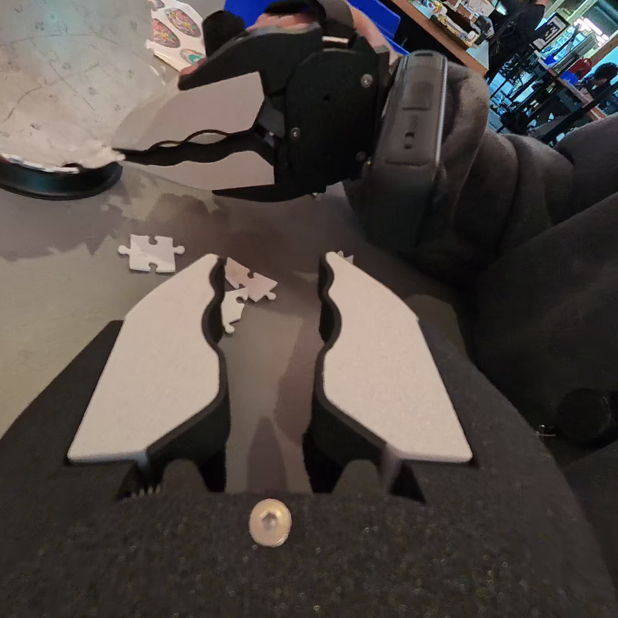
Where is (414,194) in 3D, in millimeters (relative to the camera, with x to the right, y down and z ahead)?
(36, -41, 123)

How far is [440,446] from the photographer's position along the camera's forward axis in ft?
0.222

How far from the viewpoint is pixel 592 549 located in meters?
0.057

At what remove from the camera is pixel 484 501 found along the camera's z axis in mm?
61

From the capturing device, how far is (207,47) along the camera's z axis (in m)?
0.159

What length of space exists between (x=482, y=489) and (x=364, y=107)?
176 mm

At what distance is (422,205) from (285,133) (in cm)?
9.8

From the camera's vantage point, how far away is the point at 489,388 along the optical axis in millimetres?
80

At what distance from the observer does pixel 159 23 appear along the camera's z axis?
0.350 meters

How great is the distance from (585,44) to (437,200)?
4.139 meters

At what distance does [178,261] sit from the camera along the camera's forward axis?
0.715 feet

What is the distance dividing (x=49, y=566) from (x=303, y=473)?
0.167 m

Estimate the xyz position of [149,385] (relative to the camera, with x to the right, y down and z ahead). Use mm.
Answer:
(-35, 16, 73)

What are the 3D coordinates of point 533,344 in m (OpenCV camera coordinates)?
(0.171, 0.025, 0.288)

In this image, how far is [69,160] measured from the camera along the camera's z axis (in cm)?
16.6

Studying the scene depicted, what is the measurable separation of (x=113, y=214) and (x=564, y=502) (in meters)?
0.240

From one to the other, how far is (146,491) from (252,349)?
153 mm

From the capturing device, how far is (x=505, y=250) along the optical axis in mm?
335
